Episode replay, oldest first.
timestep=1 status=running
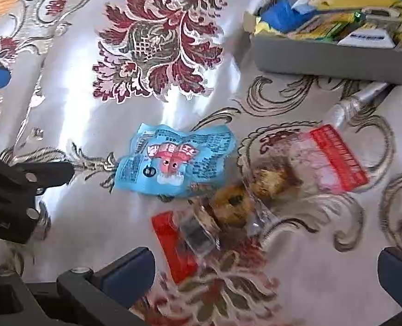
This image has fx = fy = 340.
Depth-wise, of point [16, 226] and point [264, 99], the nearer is point [16, 226].
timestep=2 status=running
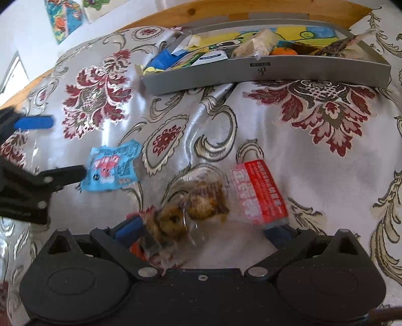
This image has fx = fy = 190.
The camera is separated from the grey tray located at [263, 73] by 0.192 metres.
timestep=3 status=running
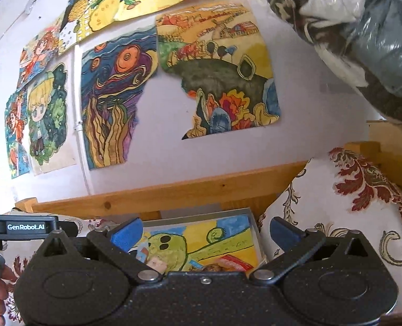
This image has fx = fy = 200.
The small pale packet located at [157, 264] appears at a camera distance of 0.282 metres.
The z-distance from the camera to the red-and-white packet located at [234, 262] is 0.286 metres.
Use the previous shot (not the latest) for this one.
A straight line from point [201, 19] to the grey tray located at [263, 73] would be 0.299 metres long.
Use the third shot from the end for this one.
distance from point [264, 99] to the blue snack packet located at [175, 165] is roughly 0.111 metres
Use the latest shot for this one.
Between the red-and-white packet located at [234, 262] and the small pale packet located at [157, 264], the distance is 0.126 metres.
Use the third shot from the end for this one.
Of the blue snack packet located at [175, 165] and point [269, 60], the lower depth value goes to the blue snack packet located at [175, 165].
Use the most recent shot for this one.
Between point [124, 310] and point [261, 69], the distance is 0.493 metres.
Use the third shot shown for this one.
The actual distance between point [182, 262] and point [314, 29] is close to 0.469 metres.
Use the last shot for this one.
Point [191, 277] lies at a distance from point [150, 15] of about 0.611 metres.
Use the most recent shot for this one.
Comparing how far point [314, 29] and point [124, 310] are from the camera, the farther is point [314, 29].
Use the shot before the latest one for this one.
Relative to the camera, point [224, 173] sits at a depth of 0.165 metres.
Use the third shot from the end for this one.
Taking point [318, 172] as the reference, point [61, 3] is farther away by 0.196 metres.
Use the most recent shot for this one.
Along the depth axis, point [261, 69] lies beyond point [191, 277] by 0.365 metres.
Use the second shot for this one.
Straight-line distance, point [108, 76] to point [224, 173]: 0.280 metres.
